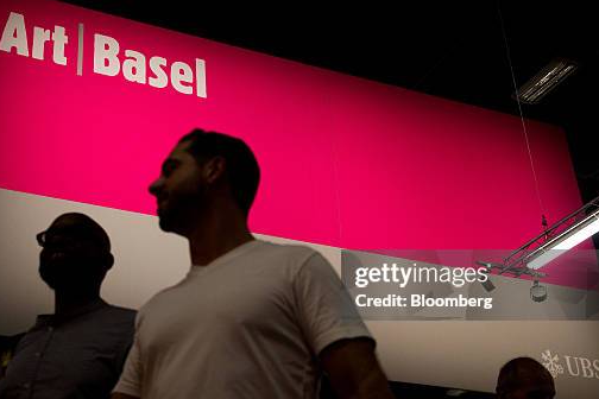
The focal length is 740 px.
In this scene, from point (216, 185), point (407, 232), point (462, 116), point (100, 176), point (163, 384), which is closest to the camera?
point (163, 384)

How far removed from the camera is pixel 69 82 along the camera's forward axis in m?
3.78

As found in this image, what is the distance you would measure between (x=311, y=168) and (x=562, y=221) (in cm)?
173

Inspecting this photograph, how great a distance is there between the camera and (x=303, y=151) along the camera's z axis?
4306mm

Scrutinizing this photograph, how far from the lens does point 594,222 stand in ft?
15.8

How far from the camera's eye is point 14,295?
3052mm

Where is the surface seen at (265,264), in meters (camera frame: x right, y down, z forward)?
(-0.06, 0.12, 1.35)

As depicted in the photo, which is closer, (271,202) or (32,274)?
(32,274)

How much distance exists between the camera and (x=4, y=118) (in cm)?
346

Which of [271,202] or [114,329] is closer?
[114,329]

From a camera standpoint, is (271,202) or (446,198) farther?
(446,198)

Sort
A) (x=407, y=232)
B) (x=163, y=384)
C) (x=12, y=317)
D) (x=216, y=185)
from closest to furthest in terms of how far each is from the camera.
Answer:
(x=163, y=384) < (x=216, y=185) < (x=12, y=317) < (x=407, y=232)

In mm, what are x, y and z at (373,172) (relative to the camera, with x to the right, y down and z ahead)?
(450, -162, 4491)

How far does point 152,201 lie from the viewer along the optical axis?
3606 mm

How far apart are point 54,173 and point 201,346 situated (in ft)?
7.92

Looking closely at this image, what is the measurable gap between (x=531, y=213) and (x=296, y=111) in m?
1.76

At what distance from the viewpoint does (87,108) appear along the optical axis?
3.74m

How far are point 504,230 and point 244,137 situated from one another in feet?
6.08

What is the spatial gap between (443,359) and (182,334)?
3.10m

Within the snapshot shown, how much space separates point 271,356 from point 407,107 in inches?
155

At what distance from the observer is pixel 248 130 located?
416 centimetres

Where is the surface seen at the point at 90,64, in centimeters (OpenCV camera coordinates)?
(-111, -72, 391)

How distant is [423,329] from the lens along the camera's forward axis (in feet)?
13.6
